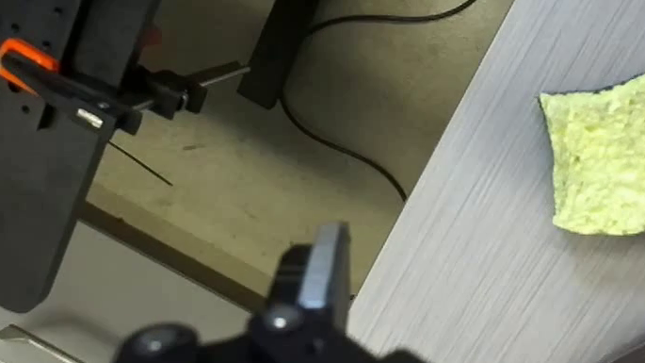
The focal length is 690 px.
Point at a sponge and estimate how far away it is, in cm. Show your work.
Pixel: (613, 155)
Endpoints: (599, 90), (621, 236)
Span in the image = sqrt((621 - 599)^2 + (236 - 90)^2) = 148 px
Real span: about 6.4 cm
Distance = focal length * real span / span in the image = 690 * 6.4 / 148 = 29.8 cm
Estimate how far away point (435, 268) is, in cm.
34.3
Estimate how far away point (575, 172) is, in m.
0.30
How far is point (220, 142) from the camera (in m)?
1.40
